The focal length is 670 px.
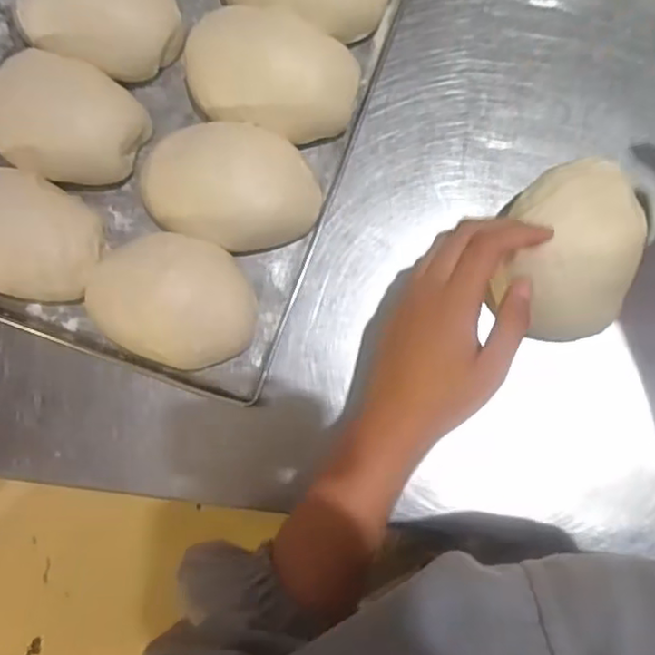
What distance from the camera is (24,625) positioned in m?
1.414

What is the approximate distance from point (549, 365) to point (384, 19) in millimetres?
295

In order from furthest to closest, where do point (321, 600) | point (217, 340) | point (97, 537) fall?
point (97, 537) > point (217, 340) > point (321, 600)

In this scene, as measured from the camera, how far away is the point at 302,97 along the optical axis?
1.624ft

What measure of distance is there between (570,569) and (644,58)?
42.0cm

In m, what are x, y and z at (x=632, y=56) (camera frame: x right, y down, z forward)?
(0.232, -0.205, 0.521)

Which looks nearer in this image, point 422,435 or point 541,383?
point 422,435

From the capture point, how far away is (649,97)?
0.517 metres

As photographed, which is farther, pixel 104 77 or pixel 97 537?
pixel 97 537

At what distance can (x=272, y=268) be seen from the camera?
1.707 feet

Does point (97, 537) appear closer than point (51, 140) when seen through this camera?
No

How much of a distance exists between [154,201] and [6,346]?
17.3 centimetres

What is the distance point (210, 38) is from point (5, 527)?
134.0 cm

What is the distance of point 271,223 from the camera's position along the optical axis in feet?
1.612

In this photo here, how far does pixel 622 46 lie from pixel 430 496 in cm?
37.3

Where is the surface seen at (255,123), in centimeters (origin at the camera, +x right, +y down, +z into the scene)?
(-5.3, -14.8, 49.5)

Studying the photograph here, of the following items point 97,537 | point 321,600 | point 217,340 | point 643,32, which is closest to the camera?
point 321,600

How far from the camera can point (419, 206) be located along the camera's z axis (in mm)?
518

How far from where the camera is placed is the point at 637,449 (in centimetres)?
49.5

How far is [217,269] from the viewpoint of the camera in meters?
0.481

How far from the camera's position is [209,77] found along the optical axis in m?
0.497

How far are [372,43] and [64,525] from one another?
1247 millimetres

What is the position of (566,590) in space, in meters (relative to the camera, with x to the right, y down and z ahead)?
(0.092, 0.101, 0.253)
